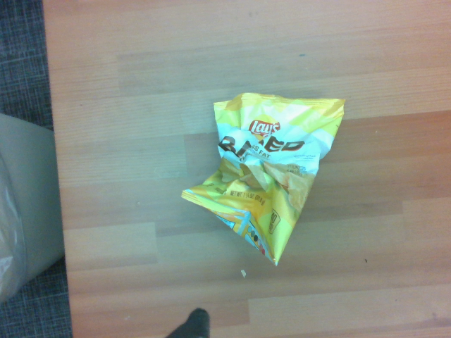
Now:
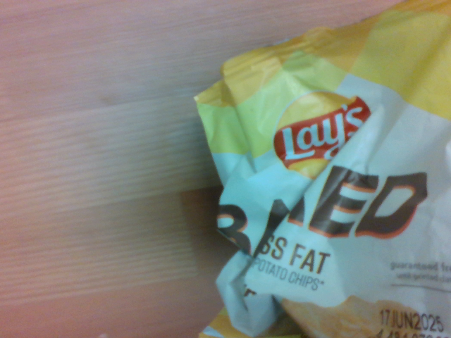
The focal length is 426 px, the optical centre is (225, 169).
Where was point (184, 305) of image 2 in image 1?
[180, 190]
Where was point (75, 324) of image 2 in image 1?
[130, 192]
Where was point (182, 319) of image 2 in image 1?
[178, 196]
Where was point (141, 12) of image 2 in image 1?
[176, 59]
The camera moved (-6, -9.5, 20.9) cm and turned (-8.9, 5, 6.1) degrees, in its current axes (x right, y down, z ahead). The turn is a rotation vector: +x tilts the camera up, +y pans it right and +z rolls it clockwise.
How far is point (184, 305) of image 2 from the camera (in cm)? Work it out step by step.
Match in image 1: (180, 190)
Lens distortion: small
With the camera's turn undone = (180, 190) rotated by (8.9, -5, -6.1) degrees = (141, 130)
Shift in y = 130 - 305 = -175 px
Pixels from centre = 130 - 169 = -39 px
Depth = (focal length × move down - pixels from centre × move ahead) / shift = (426 × (-9.5) - (-39) × 20.9) / (-175) = (-4047 - (-815.1)) / (-175) = -3231.9 / (-175) = 18.5 cm
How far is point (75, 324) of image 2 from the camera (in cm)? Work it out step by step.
Match in image 1: (130, 192)
Lens distortion: small
With the camera's turn undone = (130, 192) rotated by (8.9, -5, -6.1) degrees = (89, 138)
Shift in y = 138 - 324 = -186 px
Pixels from centre = 138 - 169 = -31 px
Depth = (focal length × move down - pixels from centre × move ahead) / shift = (426 × (-9.5) - (-31) × 20.9) / (-186) = (-4047 - (-647.9)) / (-186) = -3399.1 / (-186) = 18.3 cm
